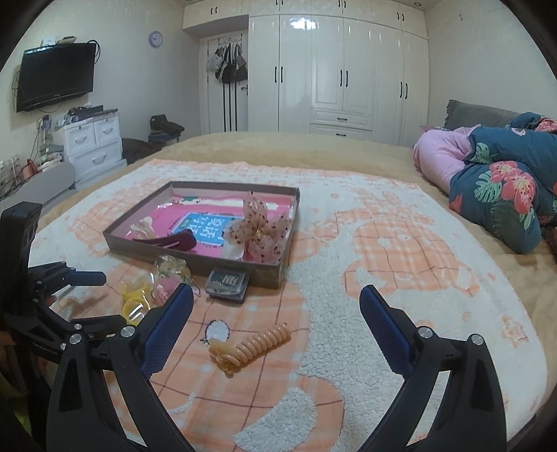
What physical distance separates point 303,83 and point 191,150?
197.9cm

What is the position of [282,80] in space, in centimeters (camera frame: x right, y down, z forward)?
(7.5, -182.1, 216.6)

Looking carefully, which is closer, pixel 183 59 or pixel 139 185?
pixel 139 185

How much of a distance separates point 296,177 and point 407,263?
373 mm

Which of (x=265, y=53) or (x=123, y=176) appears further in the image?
(x=265, y=53)

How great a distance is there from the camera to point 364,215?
39.0 centimetres

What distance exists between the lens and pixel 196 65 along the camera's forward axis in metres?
2.488

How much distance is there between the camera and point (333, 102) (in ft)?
7.246

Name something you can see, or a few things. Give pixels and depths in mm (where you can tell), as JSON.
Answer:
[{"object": "small clear case", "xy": [228, 282]}, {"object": "speckled bow", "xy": [259, 233], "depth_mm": 290}, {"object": "tan spiral clip", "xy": [253, 346], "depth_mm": 165}, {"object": "shallow brown box", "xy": [243, 267], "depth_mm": 234}, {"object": "orange-and-white blanket", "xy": [400, 278], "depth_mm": 247}]

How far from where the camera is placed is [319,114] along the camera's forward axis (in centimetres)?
232.8

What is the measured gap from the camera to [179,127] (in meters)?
2.112

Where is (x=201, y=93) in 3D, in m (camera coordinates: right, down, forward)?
(-1.209, -2.199, 2.808)

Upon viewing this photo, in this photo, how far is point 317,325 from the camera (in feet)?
0.640

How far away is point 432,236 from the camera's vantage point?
331mm

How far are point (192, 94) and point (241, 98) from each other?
2.596 feet

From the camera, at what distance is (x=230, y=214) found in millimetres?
389

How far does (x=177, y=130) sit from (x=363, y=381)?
8.614 ft

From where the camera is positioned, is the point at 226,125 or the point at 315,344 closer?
the point at 315,344
